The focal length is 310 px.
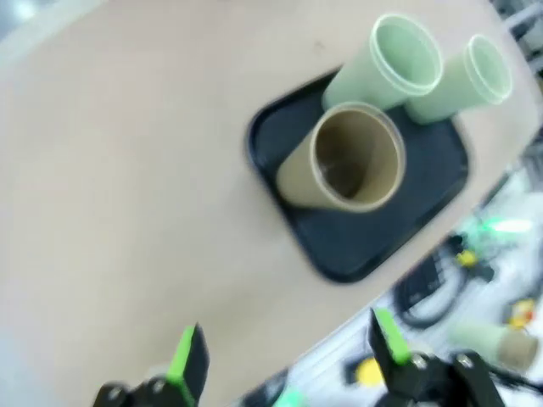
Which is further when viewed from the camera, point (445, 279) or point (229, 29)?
point (445, 279)

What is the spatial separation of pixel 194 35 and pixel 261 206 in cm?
25.3

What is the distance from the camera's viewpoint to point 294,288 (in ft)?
1.297

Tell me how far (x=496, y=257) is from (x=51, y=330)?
931mm

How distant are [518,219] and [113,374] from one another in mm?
898

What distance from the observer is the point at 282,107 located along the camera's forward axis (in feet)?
1.284

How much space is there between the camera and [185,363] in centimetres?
9.9

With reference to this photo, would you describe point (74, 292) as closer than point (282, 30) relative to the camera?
Yes

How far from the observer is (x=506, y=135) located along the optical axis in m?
0.497

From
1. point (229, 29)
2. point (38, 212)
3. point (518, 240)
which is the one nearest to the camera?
point (38, 212)

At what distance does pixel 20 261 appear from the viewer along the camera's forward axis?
311mm

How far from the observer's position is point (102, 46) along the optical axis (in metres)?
0.341

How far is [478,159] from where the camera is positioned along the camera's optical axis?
0.473m

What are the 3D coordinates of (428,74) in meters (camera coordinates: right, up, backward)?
(0.172, 0.146, -0.284)

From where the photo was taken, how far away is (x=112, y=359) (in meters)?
0.336

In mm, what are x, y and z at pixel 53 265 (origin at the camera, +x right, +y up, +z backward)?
(-279, -74, -324)

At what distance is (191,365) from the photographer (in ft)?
0.337

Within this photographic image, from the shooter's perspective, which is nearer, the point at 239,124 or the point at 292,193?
the point at 292,193

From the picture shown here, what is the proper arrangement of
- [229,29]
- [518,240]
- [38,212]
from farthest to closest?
[518,240]
[229,29]
[38,212]

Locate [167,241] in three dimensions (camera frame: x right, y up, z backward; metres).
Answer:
(-0.126, -0.040, -0.360)

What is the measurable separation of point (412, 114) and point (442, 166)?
3.90 inches

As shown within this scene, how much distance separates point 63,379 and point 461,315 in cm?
84.6

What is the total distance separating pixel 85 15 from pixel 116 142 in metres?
0.220
